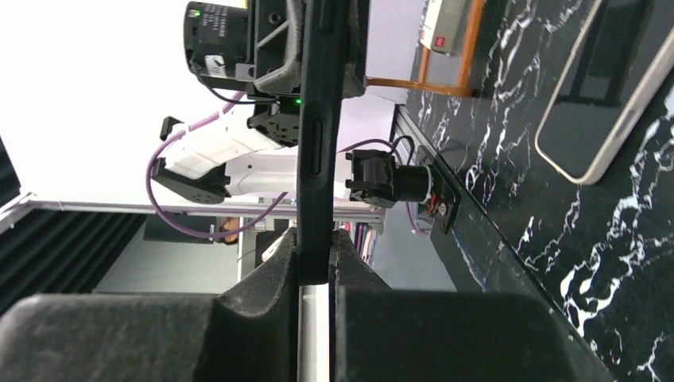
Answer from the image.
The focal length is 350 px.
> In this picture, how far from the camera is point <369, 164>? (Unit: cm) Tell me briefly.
The camera is separated from point <369, 164> by 54.0 centimeters.
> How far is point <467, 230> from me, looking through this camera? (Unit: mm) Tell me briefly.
The camera is separated from point <467, 230> by 459 millimeters.
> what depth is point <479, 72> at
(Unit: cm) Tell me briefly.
Point <479, 72> has a depth from the camera of 44.5 centimeters.
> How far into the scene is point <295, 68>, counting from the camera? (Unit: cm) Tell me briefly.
Point <295, 68> is at a depth of 14.3 centimeters.
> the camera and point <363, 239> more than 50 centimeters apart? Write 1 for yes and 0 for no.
1
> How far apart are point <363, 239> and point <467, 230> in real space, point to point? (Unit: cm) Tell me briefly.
Taking depth into account, point <363, 239> and point <467, 230> are 61.5 centimeters apart.
